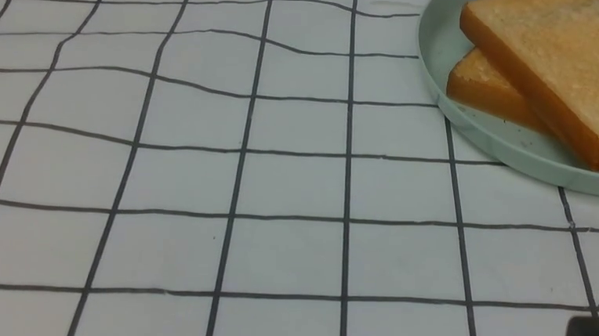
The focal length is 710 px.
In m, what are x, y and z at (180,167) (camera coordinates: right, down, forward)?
(-0.048, 0.000, 0.292)

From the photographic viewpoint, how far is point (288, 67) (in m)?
0.344

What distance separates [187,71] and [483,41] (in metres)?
0.140

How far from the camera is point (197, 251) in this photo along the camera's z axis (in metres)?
0.262

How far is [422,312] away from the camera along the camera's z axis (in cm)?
24.5

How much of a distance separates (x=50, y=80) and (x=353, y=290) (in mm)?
169

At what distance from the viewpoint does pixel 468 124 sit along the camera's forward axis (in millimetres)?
309

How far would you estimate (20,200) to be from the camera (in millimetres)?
276

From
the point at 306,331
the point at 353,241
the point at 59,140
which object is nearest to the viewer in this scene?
the point at 306,331

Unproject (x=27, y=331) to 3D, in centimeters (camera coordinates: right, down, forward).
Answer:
(-8.7, 5.3, 23.5)

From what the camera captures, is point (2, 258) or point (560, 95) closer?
point (2, 258)

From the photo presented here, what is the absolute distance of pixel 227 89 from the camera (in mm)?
330

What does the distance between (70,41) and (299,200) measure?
0.470 ft

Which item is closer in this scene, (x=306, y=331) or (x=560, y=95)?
(x=306, y=331)

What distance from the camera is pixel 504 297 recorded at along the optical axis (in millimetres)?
250

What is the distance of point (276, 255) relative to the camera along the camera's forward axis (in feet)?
0.856

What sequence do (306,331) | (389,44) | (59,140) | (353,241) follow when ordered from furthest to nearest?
(389,44)
(59,140)
(353,241)
(306,331)

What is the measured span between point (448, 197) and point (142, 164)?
0.125m

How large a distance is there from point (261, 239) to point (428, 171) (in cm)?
7.9

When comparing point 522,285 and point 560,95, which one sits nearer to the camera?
point 522,285

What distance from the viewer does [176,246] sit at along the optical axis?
263mm

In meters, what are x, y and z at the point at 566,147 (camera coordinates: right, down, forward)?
(0.118, -0.009, 0.307)
